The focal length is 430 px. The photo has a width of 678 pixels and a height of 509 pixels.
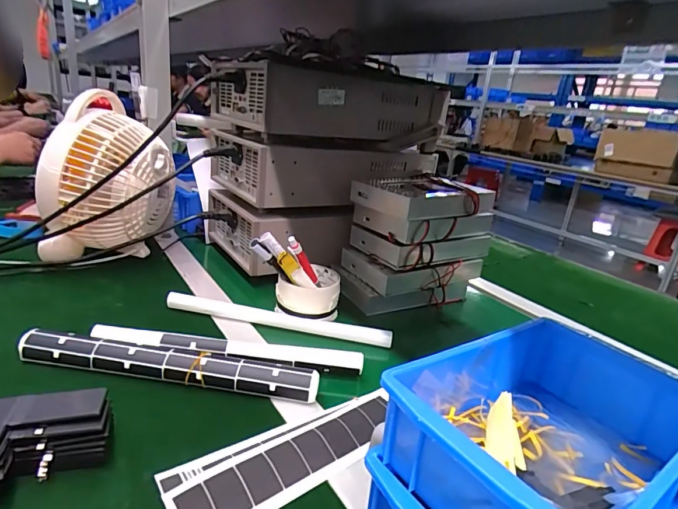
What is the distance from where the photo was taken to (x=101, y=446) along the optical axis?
0.320 meters

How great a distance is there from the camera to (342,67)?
618 mm

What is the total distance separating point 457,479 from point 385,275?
38.7 cm

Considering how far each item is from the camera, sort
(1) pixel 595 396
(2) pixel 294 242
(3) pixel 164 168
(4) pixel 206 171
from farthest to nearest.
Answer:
(4) pixel 206 171 > (3) pixel 164 168 > (2) pixel 294 242 > (1) pixel 595 396

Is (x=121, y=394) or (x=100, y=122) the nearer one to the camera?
(x=121, y=394)

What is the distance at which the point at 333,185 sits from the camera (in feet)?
2.207

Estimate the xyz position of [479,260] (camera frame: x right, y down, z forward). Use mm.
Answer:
(228, 9, 689)

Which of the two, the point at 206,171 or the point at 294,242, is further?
the point at 206,171

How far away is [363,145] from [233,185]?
0.221 m

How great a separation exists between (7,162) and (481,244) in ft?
3.524

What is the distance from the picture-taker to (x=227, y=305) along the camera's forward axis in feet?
1.794

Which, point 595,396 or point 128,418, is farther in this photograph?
point 128,418

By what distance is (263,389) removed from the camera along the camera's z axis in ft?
1.352

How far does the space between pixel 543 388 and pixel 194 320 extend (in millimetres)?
408

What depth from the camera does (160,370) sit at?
416 millimetres

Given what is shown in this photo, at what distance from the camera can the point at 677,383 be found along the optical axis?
301 mm

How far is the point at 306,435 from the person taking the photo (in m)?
0.366

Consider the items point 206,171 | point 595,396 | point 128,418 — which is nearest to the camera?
point 595,396

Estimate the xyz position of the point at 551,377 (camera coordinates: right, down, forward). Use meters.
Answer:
(0.184, 0.107, 0.370)

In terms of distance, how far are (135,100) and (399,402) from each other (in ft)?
2.363

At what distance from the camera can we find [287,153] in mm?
612

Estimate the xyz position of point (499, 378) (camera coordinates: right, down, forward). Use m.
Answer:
(0.132, 0.102, 0.351)

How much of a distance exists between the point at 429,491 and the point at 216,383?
0.240 m
